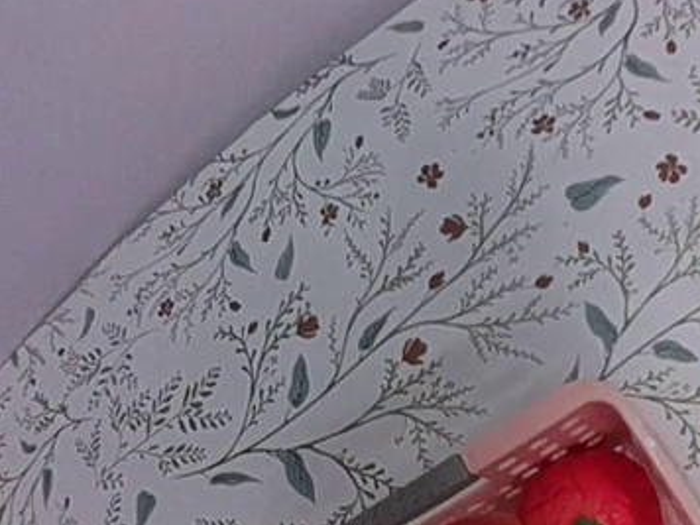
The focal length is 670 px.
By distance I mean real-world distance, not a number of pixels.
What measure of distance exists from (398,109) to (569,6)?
13.1cm

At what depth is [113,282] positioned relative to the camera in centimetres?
51.6

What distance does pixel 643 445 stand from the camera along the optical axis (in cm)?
21.3

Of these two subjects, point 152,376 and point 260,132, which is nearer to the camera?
point 152,376

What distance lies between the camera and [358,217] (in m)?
0.416

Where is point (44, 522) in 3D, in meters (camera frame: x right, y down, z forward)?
(-0.248, 0.200, 0.471)

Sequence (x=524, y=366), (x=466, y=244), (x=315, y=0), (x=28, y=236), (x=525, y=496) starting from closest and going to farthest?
(x=525, y=496) → (x=524, y=366) → (x=466, y=244) → (x=315, y=0) → (x=28, y=236)

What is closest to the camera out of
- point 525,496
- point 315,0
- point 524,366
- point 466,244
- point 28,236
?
point 525,496

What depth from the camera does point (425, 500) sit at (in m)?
0.246

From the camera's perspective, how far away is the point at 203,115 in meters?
0.485

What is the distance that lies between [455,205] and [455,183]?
0.047 ft

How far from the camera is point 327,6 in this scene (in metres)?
0.460

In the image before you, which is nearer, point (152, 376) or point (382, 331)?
point (382, 331)

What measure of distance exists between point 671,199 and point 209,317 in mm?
301

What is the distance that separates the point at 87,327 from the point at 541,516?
400 mm

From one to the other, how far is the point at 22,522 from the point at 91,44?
0.374 metres

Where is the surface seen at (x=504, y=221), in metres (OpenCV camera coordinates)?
(0.085, -0.023, 0.366)

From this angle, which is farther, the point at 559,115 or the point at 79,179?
the point at 79,179

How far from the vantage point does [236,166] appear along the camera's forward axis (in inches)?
19.21

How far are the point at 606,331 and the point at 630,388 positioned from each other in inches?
1.26

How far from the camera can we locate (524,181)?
36.7 centimetres

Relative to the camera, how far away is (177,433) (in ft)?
1.407

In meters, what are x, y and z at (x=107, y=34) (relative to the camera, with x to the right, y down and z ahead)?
(-0.160, -0.147, 0.402)
